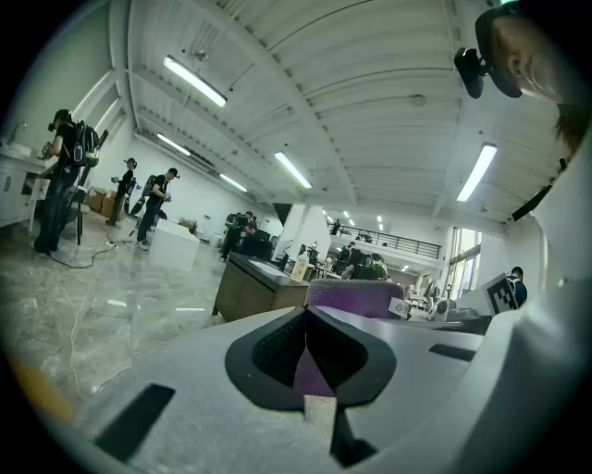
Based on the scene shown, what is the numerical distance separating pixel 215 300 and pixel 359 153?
2920mm

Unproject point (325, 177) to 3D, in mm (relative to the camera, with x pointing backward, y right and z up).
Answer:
(-3203, 554, 1431)

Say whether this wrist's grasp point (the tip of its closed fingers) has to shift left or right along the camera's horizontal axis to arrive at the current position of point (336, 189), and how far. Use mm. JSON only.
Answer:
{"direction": "right", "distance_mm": 890}

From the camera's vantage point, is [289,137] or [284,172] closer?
[289,137]

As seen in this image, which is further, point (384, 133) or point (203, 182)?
point (203, 182)

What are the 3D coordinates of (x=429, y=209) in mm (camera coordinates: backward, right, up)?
(-2484, 2865, 609)

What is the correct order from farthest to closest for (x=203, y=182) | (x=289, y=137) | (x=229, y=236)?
(x=203, y=182) → (x=229, y=236) → (x=289, y=137)

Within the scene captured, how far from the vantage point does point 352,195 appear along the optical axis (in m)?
3.186

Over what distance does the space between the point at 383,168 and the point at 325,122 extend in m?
1.280

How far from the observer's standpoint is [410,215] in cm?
273.5

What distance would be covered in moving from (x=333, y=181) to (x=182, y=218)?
509.0 centimetres

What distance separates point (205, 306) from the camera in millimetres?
1357

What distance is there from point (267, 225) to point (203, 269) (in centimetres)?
362.6

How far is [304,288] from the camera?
1171 mm

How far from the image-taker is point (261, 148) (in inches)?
111.23

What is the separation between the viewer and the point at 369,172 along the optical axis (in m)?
2.427

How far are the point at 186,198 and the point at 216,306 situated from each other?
4.645 metres

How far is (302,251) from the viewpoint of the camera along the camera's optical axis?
4669mm

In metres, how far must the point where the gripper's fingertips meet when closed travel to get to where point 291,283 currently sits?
1.016

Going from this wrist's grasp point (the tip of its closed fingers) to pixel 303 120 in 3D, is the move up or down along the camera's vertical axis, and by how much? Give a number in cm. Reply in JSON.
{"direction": "up", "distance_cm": 164.1}

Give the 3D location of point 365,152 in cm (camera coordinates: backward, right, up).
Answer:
(-198.8, 104.6, 138.9)

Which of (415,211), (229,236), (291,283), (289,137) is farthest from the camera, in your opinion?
(229,236)

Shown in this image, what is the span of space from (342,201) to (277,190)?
8.374 ft

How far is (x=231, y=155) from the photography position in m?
3.476

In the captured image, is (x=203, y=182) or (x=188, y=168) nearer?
(x=188, y=168)

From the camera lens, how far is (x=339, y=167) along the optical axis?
8.060 feet

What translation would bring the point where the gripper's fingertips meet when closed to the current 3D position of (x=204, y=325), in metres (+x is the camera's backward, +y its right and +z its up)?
(-0.945, -0.940, -0.799)
